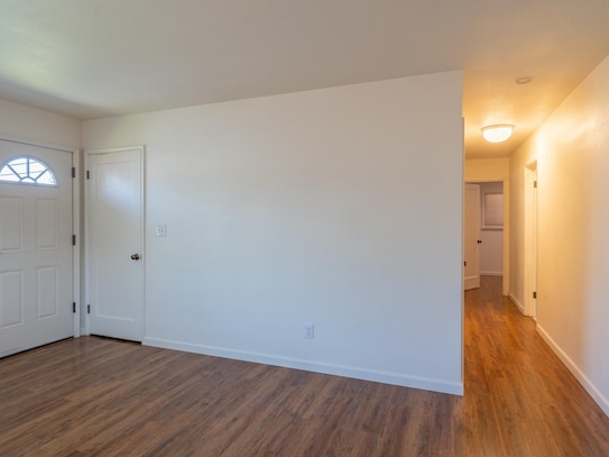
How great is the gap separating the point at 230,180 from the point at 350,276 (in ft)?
4.79

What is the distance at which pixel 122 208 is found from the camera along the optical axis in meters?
4.03

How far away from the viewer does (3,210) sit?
348 cm

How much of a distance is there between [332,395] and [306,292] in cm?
86

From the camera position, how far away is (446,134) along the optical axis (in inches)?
112

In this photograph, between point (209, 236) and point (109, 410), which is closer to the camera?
point (109, 410)

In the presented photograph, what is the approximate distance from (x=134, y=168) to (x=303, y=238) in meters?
2.07

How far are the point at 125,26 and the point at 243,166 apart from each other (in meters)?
1.55

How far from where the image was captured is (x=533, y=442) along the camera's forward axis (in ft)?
7.32

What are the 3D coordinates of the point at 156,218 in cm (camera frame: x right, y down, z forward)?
(-156, -11, 387)

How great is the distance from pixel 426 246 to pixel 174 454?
218 centimetres

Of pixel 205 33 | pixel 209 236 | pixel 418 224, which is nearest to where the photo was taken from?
pixel 205 33

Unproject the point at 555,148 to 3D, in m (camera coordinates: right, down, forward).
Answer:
(2.49, -0.79, 3.74)

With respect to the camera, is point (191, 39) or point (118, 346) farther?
point (118, 346)

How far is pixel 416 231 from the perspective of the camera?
2.93 meters

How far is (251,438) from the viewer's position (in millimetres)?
2255

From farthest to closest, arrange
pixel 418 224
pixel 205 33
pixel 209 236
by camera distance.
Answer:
pixel 209 236
pixel 418 224
pixel 205 33

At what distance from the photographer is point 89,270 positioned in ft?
13.8

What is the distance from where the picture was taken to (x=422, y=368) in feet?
9.60

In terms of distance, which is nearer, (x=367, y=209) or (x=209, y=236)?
(x=367, y=209)

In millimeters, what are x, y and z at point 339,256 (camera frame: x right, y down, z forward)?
(293, 238, 3157)

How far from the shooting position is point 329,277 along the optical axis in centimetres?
320

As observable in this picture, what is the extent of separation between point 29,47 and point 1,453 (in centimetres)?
248
